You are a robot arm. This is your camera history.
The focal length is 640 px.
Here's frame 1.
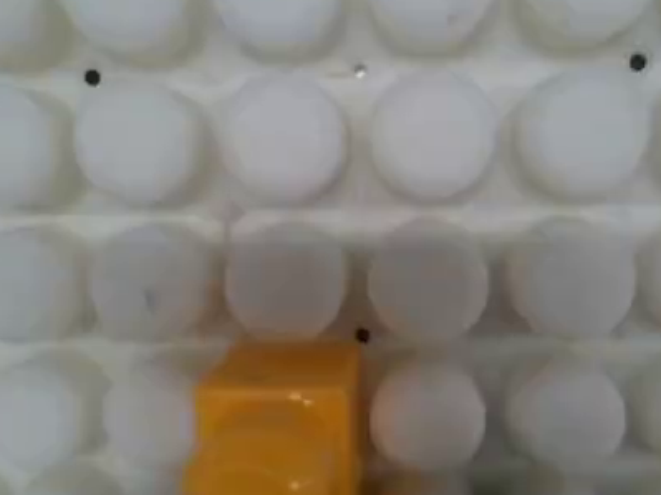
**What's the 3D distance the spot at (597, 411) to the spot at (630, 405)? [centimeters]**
1.2 cm.

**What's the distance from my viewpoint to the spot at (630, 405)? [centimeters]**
14.2 cm.

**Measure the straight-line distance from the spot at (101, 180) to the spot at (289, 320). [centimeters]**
5.1 cm.

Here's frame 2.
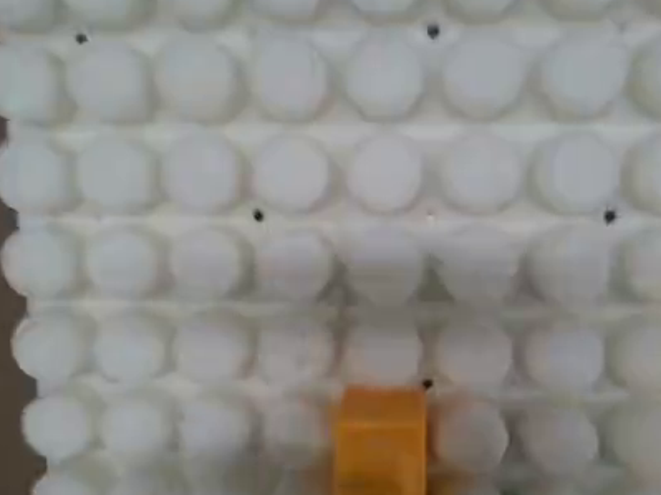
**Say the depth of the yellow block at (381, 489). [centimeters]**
19.1 cm.

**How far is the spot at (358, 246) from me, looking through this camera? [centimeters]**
22.0 cm.

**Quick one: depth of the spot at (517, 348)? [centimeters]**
22.5 cm.

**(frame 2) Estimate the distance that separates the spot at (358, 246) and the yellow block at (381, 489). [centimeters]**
8.1 cm.

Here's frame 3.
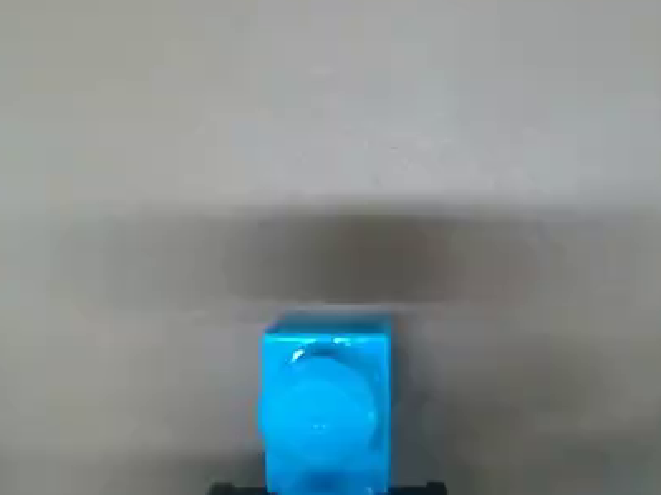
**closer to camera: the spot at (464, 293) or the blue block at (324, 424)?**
The blue block at (324, 424).

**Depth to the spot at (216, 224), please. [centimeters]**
19.5 cm.

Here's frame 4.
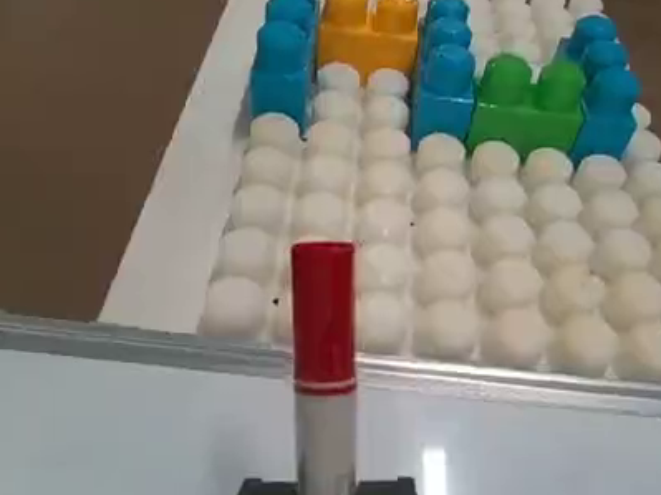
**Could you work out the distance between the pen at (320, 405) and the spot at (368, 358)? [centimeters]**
14.1 cm.

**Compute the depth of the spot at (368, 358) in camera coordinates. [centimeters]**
26.7 cm.

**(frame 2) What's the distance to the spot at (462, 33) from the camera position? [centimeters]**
21.5 cm.

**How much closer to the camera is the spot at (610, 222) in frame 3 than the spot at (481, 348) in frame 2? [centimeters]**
3.9 cm.

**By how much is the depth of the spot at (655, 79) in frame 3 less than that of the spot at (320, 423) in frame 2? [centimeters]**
5.1 cm.

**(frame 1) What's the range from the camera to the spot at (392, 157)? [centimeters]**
13.7 cm.

